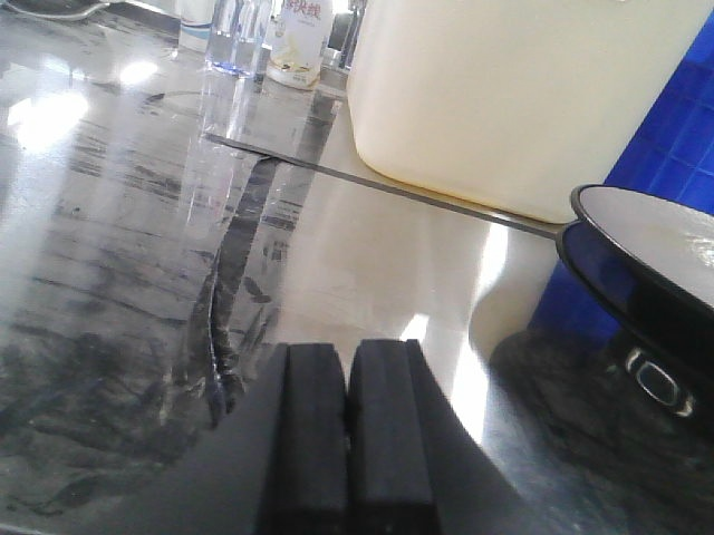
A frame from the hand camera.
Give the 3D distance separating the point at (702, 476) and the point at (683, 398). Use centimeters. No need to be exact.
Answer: Approx. 4 cm.
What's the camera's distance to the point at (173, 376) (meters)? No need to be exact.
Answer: Approx. 0.19 m.
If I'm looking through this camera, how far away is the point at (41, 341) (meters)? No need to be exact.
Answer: Approx. 0.19 m.
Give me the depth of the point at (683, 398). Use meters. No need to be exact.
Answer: Approx. 0.27 m.
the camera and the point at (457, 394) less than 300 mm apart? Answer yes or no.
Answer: Yes.
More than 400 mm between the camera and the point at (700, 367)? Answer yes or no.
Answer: No.
